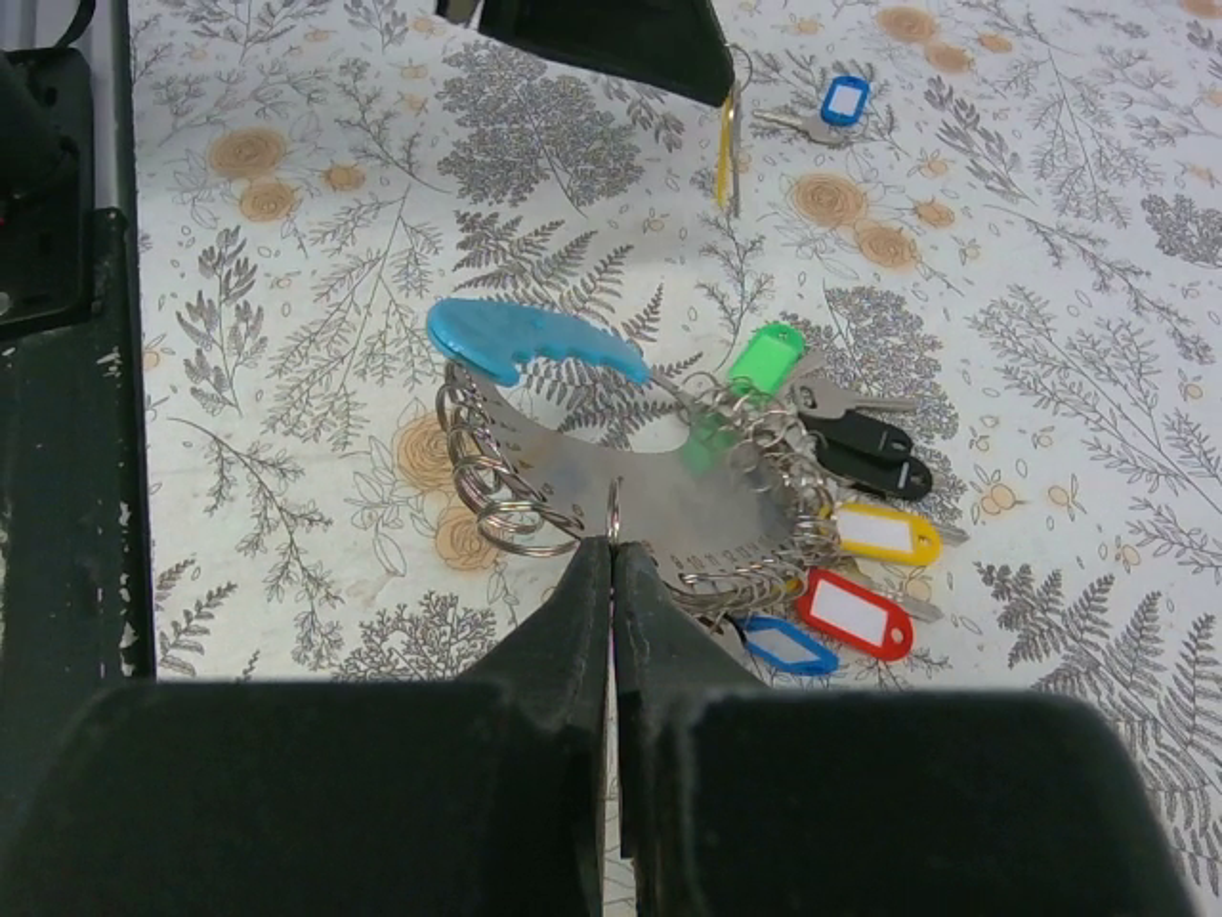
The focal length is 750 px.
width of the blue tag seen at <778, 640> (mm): 17
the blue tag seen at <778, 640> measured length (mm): 34
